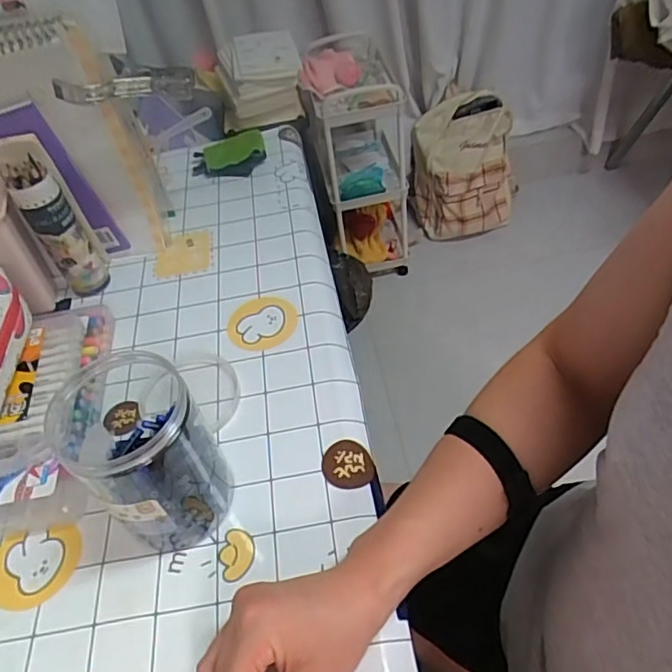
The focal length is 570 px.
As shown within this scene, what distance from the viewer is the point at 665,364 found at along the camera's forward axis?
298mm

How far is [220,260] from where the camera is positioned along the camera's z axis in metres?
0.743

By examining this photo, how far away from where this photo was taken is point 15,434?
0.527 meters

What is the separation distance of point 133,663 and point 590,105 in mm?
2193

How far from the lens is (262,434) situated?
55.1cm

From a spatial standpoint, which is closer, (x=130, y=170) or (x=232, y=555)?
(x=232, y=555)

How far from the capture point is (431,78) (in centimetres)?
187.7

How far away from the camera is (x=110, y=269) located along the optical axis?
744mm

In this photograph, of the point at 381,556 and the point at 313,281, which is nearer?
the point at 381,556

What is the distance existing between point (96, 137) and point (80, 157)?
0.030 meters

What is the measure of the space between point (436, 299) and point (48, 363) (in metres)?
1.448

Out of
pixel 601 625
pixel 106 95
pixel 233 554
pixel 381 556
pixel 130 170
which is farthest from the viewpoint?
pixel 130 170

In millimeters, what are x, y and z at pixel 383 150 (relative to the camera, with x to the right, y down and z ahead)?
(147, -576, 1762)

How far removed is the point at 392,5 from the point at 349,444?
1.723 m

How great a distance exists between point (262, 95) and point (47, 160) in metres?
0.858

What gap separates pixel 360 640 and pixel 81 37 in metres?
0.623

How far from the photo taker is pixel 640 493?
30.2 centimetres

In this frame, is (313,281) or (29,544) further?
(313,281)

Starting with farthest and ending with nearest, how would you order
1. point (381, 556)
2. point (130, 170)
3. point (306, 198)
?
point (306, 198) > point (130, 170) > point (381, 556)

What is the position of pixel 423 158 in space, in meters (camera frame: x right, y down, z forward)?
(0.278, -0.565, 1.805)

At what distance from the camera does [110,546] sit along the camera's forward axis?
1.616ft

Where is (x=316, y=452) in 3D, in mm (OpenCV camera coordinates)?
(-18, 109, 531)

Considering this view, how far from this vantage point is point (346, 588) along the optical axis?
1.271 feet
